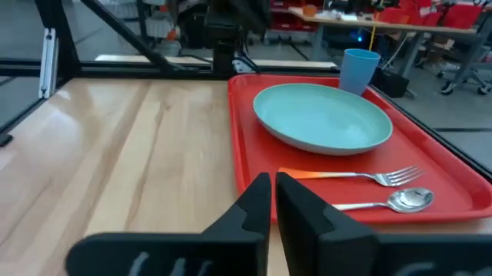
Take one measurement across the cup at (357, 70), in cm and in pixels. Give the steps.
Actual size ≈ 7.0 cm
Edges: (341, 65), (372, 75)
Size in the image = √((372 - 341)² + (75 - 65)²) = 33 px
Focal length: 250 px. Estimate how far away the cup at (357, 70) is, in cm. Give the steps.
Distance from the camera = focal length × actual size / size in the image = 250 × 7.0 / 33 = 53.0 cm
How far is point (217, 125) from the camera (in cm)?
44.8
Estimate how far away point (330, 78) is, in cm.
62.9
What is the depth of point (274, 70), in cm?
66.2
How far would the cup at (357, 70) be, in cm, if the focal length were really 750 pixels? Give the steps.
Distance from the camera = focal length × actual size / size in the image = 750 × 7.0 / 33 = 159.1 cm
